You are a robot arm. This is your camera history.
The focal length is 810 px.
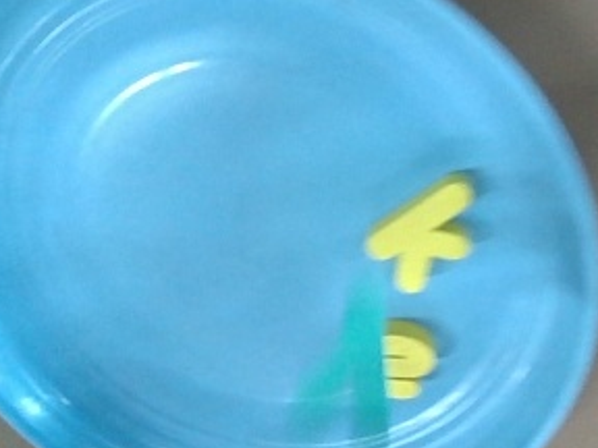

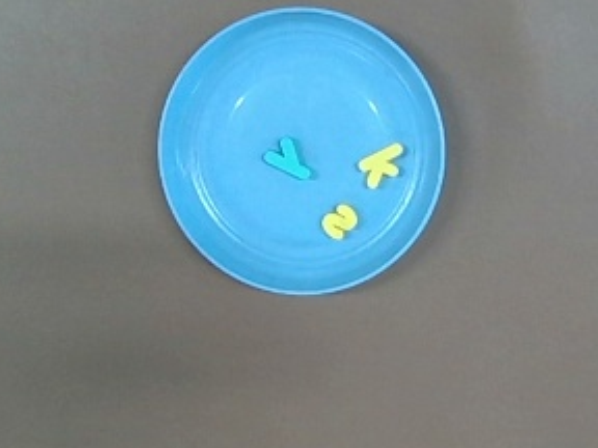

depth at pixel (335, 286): 0.57 m
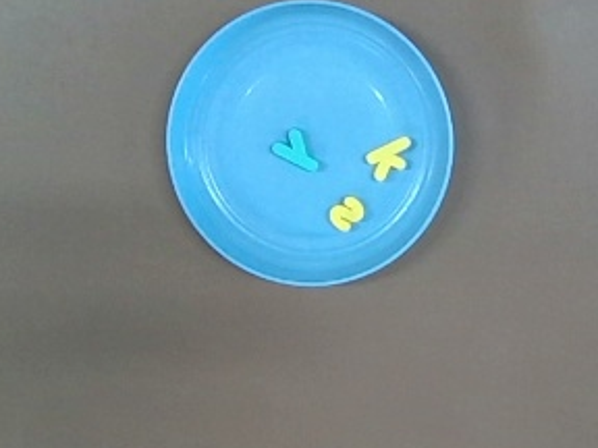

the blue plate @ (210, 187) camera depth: 0.58 m
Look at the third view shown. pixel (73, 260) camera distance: 0.61 m
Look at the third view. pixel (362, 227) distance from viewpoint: 0.58 m
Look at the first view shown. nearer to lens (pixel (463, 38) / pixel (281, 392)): pixel (463, 38)
